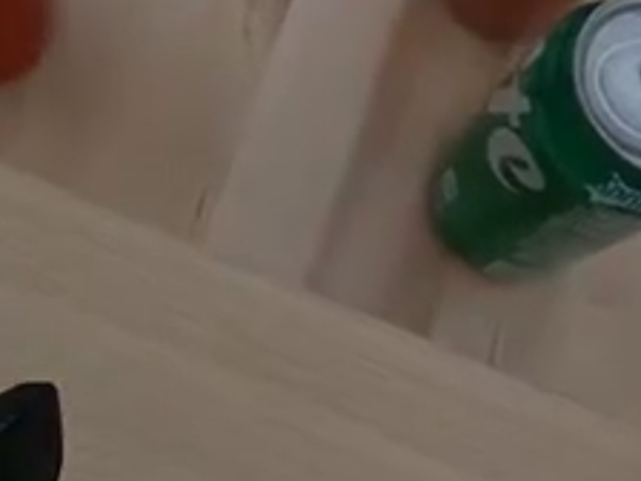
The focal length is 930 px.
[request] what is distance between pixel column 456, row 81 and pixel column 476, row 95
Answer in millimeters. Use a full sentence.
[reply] The distance separating pixel column 456, row 81 and pixel column 476, row 95 is roughly 10mm.
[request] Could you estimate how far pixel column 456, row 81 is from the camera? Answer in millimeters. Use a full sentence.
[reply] Measured from the camera, pixel column 456, row 81 is 373mm away.
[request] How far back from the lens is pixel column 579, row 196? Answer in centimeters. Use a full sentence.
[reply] The range from the camera to pixel column 579, row 196 is 26.0cm.
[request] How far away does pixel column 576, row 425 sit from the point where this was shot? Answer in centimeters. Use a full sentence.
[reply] Seen from the camera, pixel column 576, row 425 lies at a depth of 20.0cm.
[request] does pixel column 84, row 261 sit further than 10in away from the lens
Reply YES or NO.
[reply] NO.
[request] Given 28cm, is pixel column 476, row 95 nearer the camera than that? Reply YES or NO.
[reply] NO.
